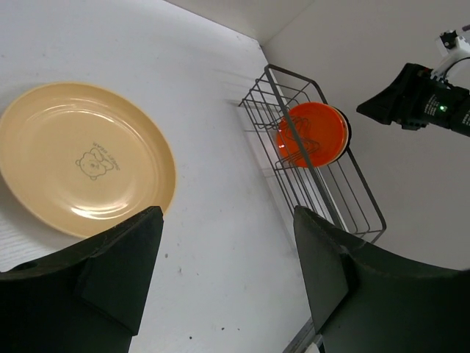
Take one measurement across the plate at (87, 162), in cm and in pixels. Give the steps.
Physical size: about 19.2 cm
Edges: (5, 181), (158, 130)
Size in pixels = sqrt((158 - 5)^2 + (181 - 130)^2) = 161 px
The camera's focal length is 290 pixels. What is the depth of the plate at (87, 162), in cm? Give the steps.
Distance = focal length * physical size / size in pixels = 290 * 19.2 / 161 = 34.6 cm
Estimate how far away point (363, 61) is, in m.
0.749
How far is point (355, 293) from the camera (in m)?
0.072
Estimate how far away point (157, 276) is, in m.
0.347
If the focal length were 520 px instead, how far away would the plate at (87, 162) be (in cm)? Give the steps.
Distance = focal length * physical size / size in pixels = 520 * 19.2 / 161 = 62.0 cm
